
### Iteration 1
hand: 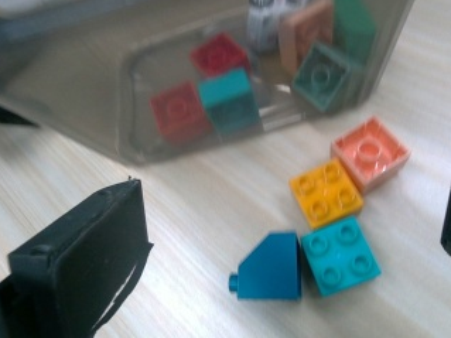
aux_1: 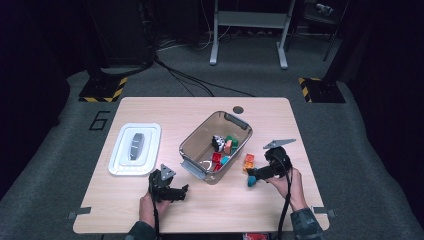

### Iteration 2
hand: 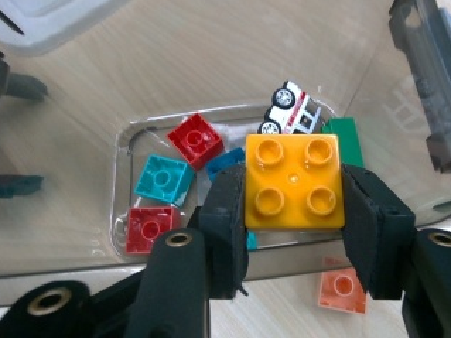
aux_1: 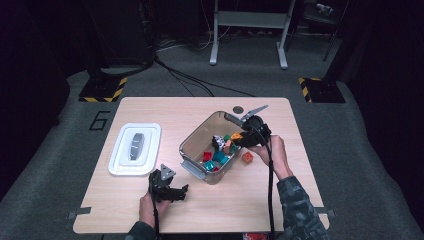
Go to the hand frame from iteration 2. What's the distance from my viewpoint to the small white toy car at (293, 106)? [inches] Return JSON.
{"answer_in": 9}

